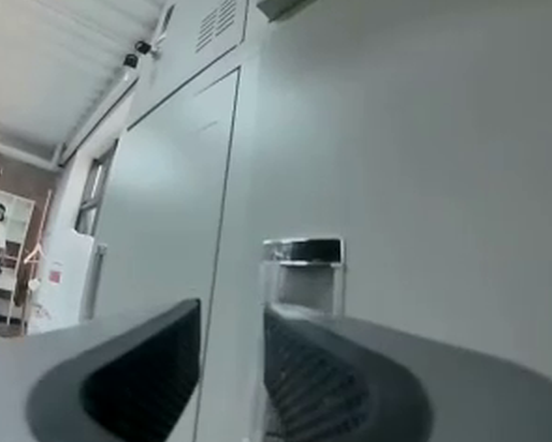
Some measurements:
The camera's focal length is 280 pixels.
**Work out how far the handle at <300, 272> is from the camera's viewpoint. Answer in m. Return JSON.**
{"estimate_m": 0.153}

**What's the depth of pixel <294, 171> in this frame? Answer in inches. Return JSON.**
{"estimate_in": 6.4}

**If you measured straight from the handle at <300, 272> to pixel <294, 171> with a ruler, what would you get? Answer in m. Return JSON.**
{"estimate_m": 0.057}

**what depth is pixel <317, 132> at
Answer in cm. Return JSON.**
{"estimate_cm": 15.7}

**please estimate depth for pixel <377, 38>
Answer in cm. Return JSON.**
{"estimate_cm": 13.9}

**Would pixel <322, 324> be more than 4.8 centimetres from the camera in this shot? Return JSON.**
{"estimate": true}

